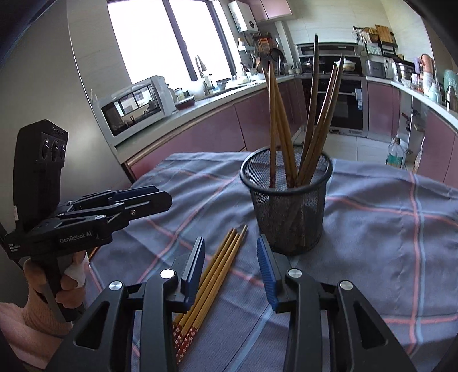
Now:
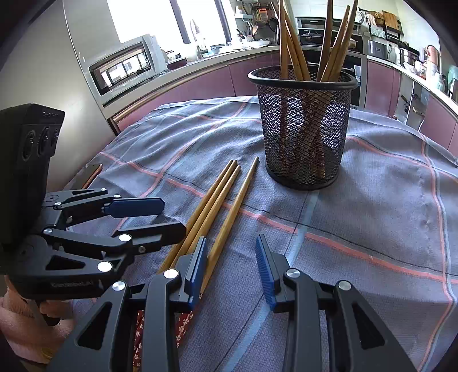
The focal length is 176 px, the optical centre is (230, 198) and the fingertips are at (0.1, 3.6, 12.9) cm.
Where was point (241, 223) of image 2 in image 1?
[236, 283]
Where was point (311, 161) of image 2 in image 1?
[293, 234]
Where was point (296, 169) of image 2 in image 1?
[281, 240]
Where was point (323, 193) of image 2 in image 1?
[303, 258]
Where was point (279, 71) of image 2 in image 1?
[268, 157]
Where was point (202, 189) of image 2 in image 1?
[208, 253]
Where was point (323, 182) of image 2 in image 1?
[304, 249]
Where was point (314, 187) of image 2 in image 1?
[296, 253]
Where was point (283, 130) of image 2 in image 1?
[271, 210]
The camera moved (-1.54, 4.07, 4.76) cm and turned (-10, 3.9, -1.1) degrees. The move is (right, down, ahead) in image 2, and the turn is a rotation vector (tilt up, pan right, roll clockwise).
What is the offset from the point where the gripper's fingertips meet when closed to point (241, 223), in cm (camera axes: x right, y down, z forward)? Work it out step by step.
Same point in image 1: (236, 283)
Lens distortion: too large to triangulate
Depth by eye ≈ 14.2 cm
Right of the camera = (x − centre x) × depth / focal length = (241 − 230) × 14.2 / 176 = 0.9 cm
Down from the camera = (y − centre y) × depth / focal length = (223 − 198) × 14.2 / 176 = 2.0 cm
Offset = (right, down, depth) − fingertips = (0.9, 2.0, 14.2) − (0.1, 3.6, 12.9) = (0.8, -1.6, 1.3) cm
Is that point where the fingertips would close? no
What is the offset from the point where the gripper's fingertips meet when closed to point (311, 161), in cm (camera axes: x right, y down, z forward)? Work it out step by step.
Same point in image 1: (293, 234)
Lens distortion: too large to triangulate
Depth by eye ≈ 12.9 cm
Right of the camera ≈ 6.6 cm
Down from the camera ≈ -2.9 cm
Offset = (right, down, depth) − fingertips = (6.6, -2.9, 12.9) − (0.1, 3.6, 12.9) = (6.5, -6.5, 0.0) cm
Is that point where the fingertips would close? no
